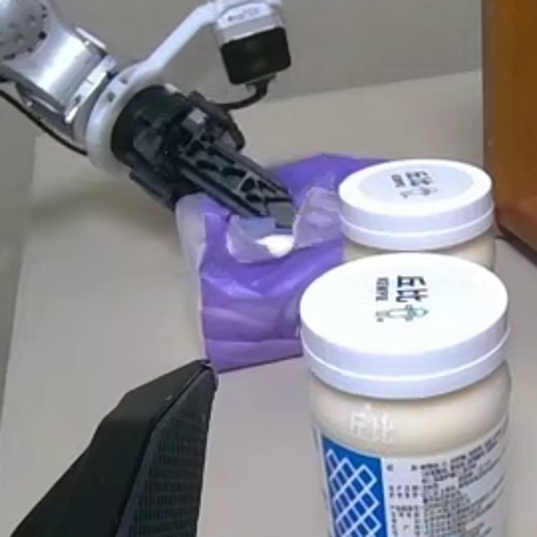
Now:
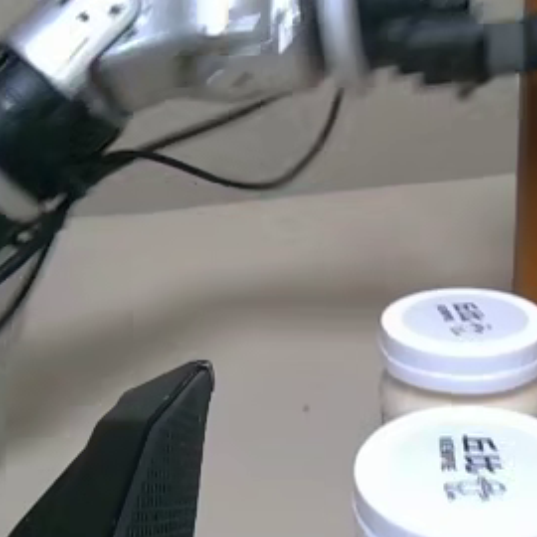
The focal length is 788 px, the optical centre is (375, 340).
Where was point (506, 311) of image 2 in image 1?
[454, 176]
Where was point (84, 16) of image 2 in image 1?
moved
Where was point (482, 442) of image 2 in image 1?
[414, 279]
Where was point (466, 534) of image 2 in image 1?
[390, 347]
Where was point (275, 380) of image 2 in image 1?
hidden
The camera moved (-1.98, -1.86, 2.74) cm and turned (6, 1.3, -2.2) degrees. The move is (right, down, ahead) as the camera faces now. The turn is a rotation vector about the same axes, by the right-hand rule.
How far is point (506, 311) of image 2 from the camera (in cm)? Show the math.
In image 1: (454, 176)
Lens distortion: small
With the camera's turn undone = (454, 176) rotated by (-6, -1.3, 2.2) degrees = (439, 264)
Parallax in x = 439 - 506 = -67 px
Pixels from centre = 439 - 375 = 64 px
Depth = (focal length · move right - pixels from centre · move ahead) / parallax = (788 · (-1.98) - 64 · 2.74) / (-67) = (-1560.24 - 175.36) / (-67) = -1735.6 / (-67) = 25.9 cm
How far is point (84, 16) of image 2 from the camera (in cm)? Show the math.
In image 1: it moved, so can't triangulate
Estimated depth ≈ 30.6 cm
